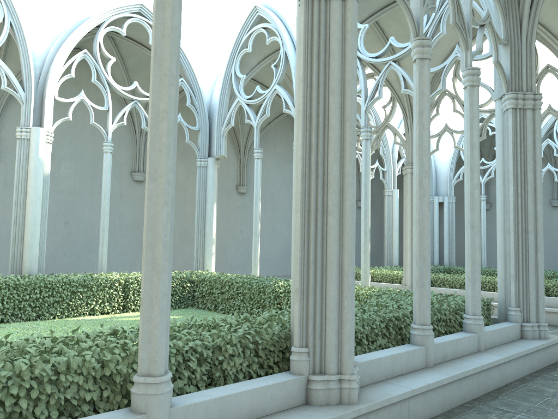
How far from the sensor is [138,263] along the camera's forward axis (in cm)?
1664

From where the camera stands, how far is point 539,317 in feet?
23.5

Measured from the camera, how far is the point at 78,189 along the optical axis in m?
15.3

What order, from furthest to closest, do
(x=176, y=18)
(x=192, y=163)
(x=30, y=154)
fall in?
(x=192, y=163)
(x=30, y=154)
(x=176, y=18)

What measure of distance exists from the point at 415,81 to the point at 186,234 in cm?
1361

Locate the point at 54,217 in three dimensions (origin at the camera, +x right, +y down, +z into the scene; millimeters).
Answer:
(-6872, 242, 14810)

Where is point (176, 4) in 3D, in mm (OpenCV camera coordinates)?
(-688, -1377, 3252)

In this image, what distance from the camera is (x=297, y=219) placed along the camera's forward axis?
411 centimetres

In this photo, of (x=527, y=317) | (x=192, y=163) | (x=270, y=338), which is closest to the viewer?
(x=270, y=338)

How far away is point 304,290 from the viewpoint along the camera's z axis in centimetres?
405

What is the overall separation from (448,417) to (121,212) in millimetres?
13651

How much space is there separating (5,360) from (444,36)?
12834 mm

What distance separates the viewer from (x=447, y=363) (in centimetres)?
546

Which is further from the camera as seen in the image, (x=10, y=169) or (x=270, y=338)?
(x=10, y=169)

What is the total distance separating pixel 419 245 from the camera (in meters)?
5.40

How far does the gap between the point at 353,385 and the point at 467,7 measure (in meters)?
5.34

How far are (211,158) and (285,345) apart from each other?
31.8ft

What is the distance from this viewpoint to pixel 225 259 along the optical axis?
19216mm

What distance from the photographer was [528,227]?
7.28m

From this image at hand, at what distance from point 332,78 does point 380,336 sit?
9.95 feet

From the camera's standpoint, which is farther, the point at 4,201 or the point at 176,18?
the point at 4,201

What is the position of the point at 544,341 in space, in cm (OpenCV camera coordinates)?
(380, 189, 692)

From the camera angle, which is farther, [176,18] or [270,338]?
[270,338]
